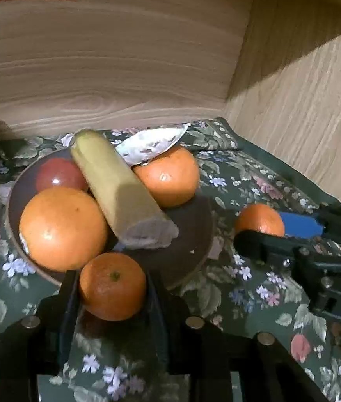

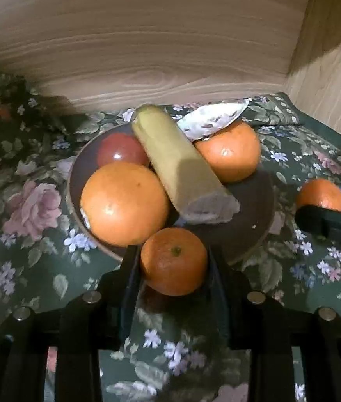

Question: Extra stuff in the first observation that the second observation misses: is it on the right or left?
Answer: right

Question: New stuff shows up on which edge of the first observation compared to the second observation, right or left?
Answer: right

